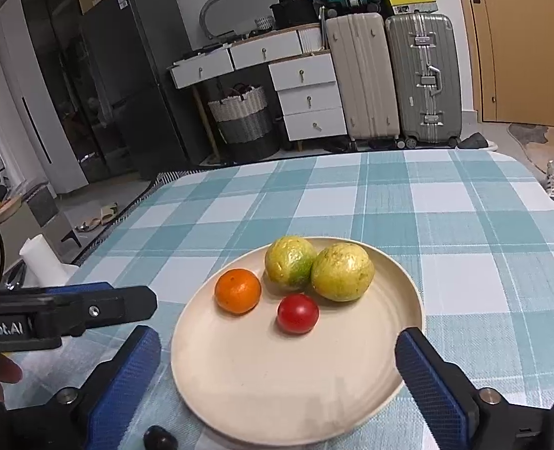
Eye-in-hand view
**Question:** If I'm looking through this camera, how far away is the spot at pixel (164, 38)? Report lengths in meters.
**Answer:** I'd say 1.734 meters.

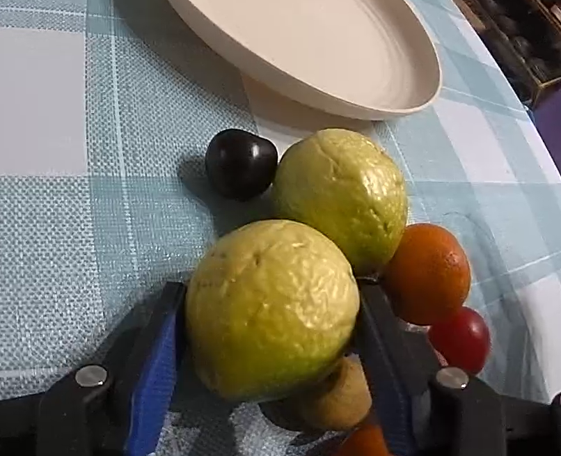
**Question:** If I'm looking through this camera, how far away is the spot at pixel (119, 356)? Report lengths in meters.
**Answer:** I'd say 0.089 meters.

